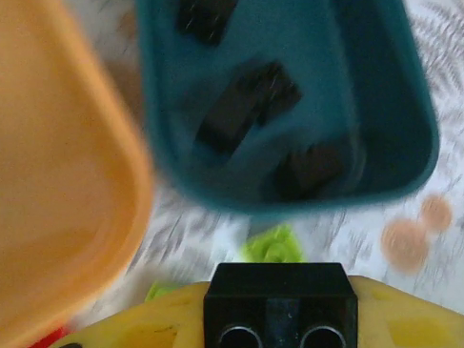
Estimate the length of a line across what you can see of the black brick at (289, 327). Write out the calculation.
Physical size ≈ 2.8 cm
Opposite edges: (204, 327), (357, 327)
Apparent size = 357 − 204 = 153 px
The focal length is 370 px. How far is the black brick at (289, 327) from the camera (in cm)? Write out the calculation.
Depth = focal length × physical size ÷ apparent size = 370 × 2.8 ÷ 153 = 6.8 cm
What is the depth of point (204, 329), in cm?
6.7
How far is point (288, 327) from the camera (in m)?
0.065
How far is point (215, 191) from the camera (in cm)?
22.6
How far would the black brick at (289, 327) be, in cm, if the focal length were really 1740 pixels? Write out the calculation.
Depth = focal length × physical size ÷ apparent size = 1740 × 2.8 ÷ 153 = 31.8 cm
